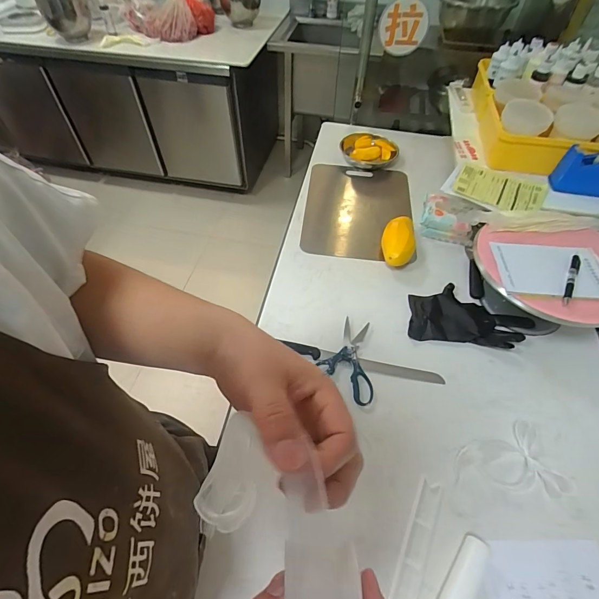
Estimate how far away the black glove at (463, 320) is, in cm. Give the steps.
Edge pixels: (409, 308), (533, 321)
Physical size across the line of sight ~ 26.6 cm
Apparent size = sqrt((533 - 409)**2 + (321 - 308)**2) = 125 px
Focal length ~ 350 px
Distance = focal length * physical size / apparent size = 350 * 26.6 / 125 = 74.5 cm
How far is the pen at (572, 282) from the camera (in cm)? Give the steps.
Edge pixels: (577, 255), (564, 305)
Physical size across the line of sight ~ 9.4 cm
Apparent size = sqrt((577 - 564)**2 + (305 - 255)**2) = 52 px
Distance = focal length * physical size / apparent size = 350 * 9.4 / 52 = 63.3 cm
